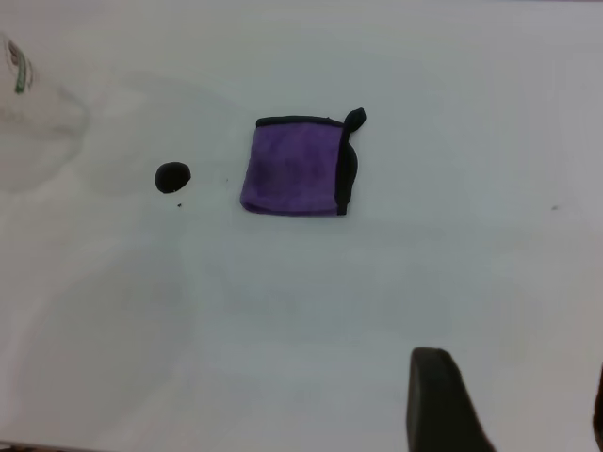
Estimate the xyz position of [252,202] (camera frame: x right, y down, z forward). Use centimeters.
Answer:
(-4.4, -2.8, 57.4)

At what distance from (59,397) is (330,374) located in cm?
23.0

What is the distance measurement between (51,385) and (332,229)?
28.8cm

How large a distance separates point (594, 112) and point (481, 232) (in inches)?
8.01

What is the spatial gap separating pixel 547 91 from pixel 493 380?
34.4 cm

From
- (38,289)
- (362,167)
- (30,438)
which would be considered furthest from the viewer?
(362,167)

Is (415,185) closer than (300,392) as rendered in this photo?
No

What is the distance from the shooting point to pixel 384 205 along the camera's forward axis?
57.4cm

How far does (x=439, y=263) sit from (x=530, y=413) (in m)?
0.15

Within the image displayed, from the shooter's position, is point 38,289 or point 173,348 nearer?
point 173,348

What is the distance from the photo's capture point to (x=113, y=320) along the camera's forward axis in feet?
1.73

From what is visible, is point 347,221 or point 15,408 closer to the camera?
point 15,408

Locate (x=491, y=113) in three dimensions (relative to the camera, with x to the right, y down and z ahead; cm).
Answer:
(21.2, -12.8, 62.9)

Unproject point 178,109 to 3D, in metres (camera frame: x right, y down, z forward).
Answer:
(-0.136, -0.140, 0.664)

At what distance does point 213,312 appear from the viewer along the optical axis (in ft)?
1.72

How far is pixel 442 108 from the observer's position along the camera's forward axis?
63.8cm

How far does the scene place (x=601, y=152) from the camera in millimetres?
591

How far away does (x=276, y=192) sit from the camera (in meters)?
0.58

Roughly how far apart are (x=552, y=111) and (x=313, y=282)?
12.91 inches

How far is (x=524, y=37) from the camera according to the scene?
689 millimetres

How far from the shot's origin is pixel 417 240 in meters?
0.55

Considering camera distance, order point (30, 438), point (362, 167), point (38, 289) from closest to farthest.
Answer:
point (30, 438) → point (38, 289) → point (362, 167)

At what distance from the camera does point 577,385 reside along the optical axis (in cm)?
46.8
